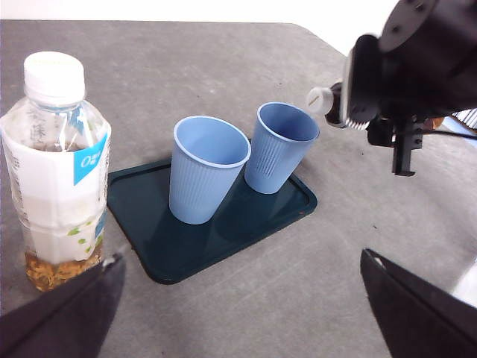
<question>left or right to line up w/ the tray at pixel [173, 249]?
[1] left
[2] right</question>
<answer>1</answer>
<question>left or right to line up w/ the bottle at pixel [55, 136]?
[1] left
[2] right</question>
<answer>1</answer>
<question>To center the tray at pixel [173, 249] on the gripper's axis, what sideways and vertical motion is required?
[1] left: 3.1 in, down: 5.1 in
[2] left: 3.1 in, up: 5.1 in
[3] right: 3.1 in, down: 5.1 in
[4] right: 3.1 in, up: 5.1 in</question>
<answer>1</answer>
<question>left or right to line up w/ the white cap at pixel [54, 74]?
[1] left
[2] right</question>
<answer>1</answer>
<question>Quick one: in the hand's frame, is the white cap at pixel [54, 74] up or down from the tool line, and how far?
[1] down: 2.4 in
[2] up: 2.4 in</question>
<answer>2</answer>
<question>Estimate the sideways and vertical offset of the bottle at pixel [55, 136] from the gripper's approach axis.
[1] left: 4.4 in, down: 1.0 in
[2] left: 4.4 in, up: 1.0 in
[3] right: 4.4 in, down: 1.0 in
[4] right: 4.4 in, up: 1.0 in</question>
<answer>2</answer>
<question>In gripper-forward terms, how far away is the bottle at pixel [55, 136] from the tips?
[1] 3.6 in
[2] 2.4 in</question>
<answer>1</answer>
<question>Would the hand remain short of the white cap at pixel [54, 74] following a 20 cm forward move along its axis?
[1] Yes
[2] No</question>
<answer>2</answer>
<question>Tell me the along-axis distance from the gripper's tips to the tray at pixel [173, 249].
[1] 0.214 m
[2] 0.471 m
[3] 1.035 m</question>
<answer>1</answer>
